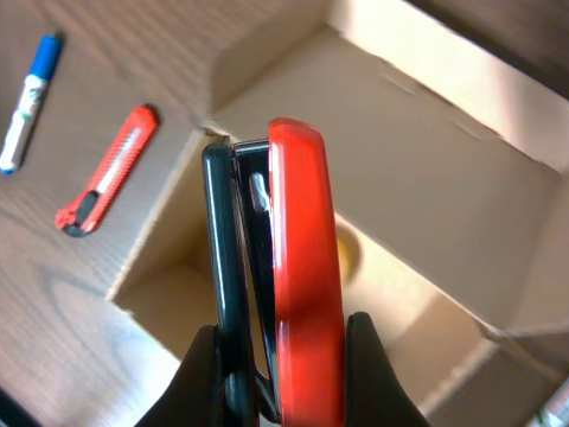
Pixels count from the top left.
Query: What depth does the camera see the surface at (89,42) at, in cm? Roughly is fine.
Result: about 33cm
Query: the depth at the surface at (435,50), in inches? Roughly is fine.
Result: about 10in
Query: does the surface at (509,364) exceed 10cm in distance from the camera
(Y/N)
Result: Y
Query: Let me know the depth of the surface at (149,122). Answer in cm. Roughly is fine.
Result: about 32cm
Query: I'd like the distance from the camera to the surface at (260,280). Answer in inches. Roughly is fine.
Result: about 3in
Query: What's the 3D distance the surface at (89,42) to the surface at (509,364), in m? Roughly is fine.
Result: about 0.43m
